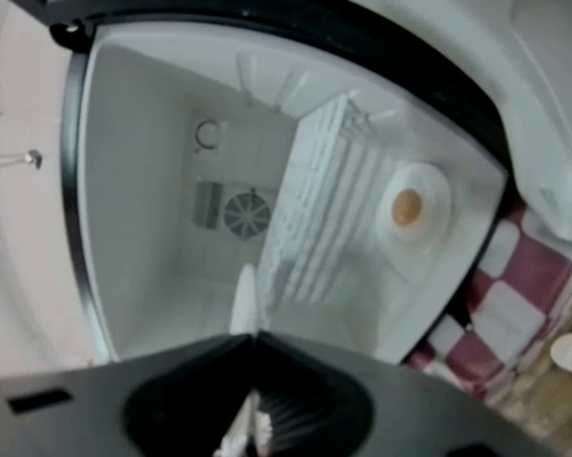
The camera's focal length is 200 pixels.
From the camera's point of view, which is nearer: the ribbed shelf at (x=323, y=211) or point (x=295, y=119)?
Going with point (x=295, y=119).

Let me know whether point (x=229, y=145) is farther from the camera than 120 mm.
yes

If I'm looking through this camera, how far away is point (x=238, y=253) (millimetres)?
I'd estimate 381 mm.

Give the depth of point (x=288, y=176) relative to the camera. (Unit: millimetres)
That's 291 mm.

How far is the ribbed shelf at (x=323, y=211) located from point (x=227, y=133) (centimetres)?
I get 21.5 cm.

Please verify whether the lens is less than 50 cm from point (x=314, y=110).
yes

